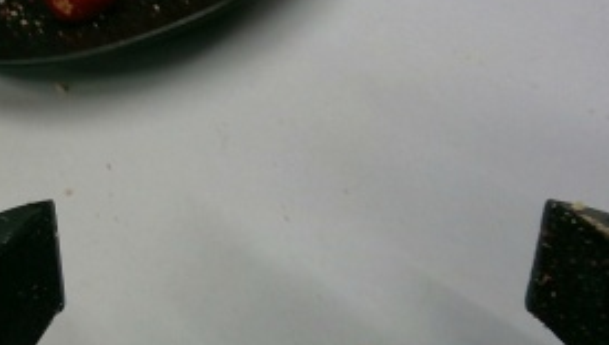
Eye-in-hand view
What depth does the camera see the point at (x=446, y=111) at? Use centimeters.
16.1

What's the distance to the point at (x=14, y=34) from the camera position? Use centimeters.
18.0

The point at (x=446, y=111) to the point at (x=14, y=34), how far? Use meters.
0.166

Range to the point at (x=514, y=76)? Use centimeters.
16.7

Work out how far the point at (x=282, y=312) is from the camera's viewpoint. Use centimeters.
12.5

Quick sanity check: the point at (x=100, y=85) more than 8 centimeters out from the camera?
yes

